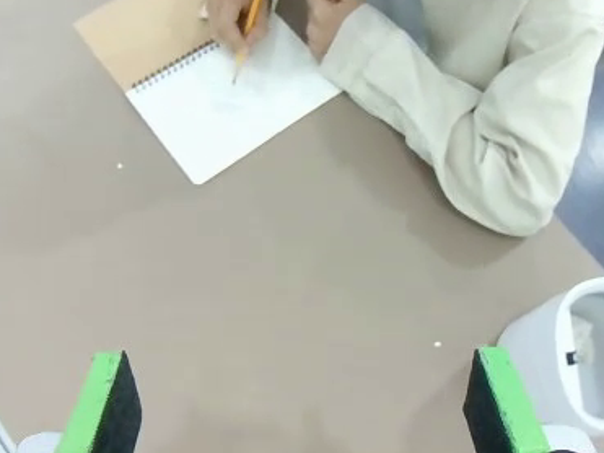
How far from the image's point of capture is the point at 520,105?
531mm

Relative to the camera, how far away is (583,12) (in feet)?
1.61

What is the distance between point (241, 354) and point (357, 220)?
0.589 feet

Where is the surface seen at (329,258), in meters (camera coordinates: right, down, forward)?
(0.027, 0.032, 0.585)

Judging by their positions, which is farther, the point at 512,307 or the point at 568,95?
the point at 512,307

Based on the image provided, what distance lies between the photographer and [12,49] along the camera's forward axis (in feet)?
2.11

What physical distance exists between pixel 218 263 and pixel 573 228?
1.38 metres

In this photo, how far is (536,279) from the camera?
0.60 m

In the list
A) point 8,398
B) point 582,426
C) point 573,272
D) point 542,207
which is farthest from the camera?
point 573,272

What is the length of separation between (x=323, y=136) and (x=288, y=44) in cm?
12.9

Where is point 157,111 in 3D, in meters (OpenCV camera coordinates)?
(-0.160, -0.125, 0.627)

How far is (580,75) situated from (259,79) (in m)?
0.35

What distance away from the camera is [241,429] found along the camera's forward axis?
517mm

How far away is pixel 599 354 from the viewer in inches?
21.44

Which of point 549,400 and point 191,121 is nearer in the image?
point 549,400

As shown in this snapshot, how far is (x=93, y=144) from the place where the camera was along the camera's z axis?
60.7 centimetres

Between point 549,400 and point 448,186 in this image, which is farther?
point 448,186

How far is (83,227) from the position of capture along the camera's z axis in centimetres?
57.4

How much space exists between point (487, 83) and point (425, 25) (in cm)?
10.7

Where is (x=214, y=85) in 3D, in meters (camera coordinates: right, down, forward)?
(-0.100, -0.157, 0.645)

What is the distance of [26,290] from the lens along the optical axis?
544 mm

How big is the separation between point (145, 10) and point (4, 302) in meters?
0.38

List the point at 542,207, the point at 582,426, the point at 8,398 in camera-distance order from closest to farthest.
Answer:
the point at 582,426
the point at 8,398
the point at 542,207
